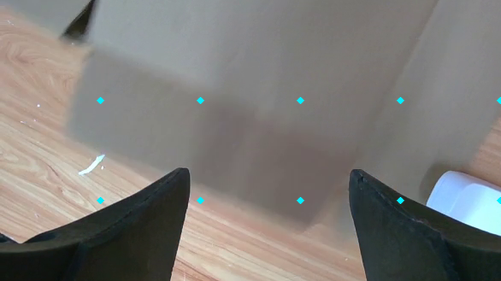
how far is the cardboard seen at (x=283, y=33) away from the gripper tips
11.5 cm
